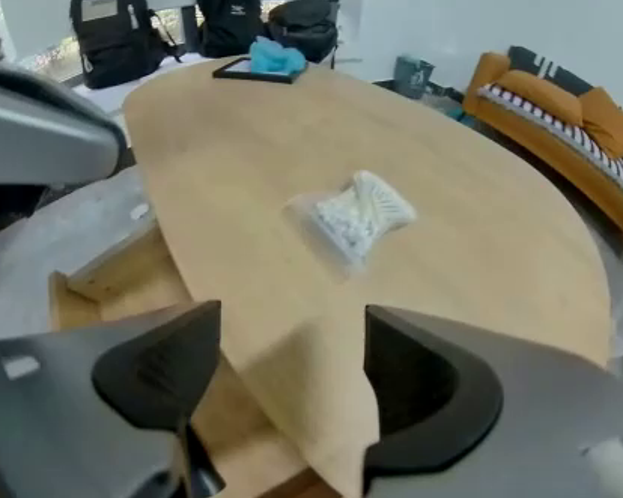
The distance of the open drawer located at <113, 268> from point <268, 217> is about 225 mm.
When the open drawer located at <113, 268> and point <402, 292> are compared by distance to the camera, the closer is point <402, 292>.
From the viewpoint of this photo, the small bag located at <357, 217> is 184 mm away.
From where the picture was taken, point <217, 173> is about 235 mm away.
